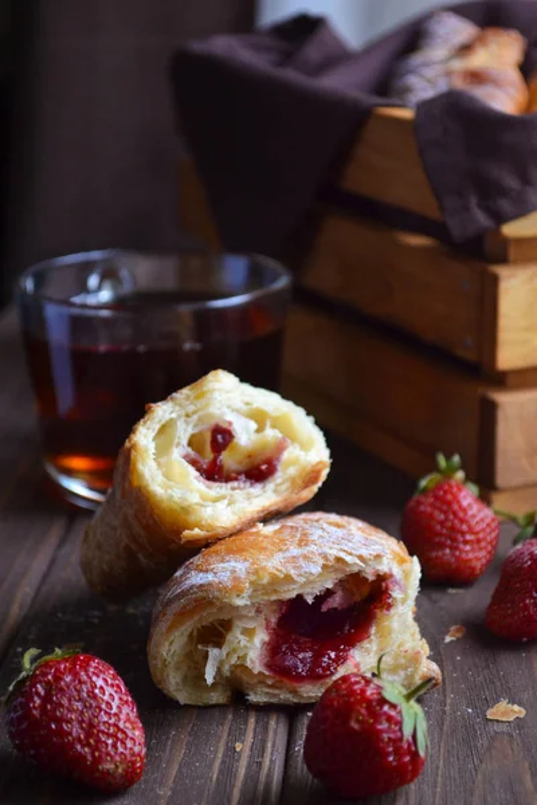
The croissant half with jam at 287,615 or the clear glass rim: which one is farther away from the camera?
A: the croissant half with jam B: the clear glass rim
B

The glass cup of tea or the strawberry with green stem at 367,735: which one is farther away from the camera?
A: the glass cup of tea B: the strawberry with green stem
A

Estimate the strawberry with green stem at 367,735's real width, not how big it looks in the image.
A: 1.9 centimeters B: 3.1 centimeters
B

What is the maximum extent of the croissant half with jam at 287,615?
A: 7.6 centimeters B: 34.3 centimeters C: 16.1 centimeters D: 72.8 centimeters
A

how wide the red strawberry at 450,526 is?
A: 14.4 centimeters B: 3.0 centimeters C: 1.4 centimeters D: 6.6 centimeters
B

